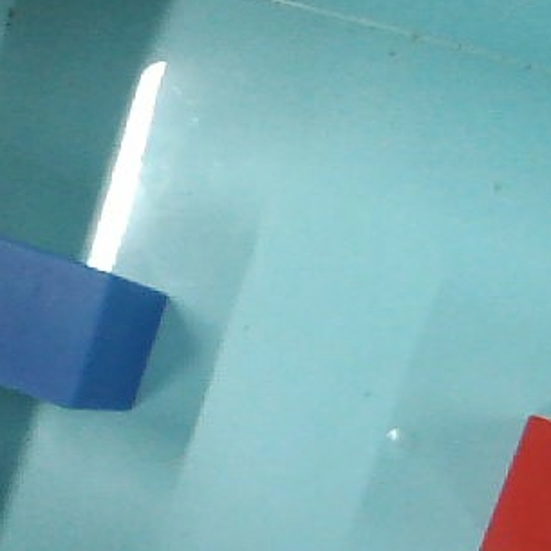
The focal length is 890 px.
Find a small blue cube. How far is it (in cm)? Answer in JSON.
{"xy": [58, 331], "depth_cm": 22.5}
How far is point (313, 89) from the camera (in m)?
0.26
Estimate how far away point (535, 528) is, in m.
0.21
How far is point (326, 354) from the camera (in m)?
0.25
